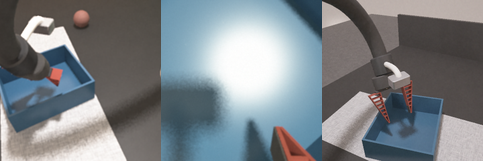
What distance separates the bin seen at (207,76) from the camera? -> 7.2 in.
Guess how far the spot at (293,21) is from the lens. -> 7.4 in.
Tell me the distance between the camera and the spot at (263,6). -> 7.4 in.
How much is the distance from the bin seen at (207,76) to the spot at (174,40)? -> 1.4 in.
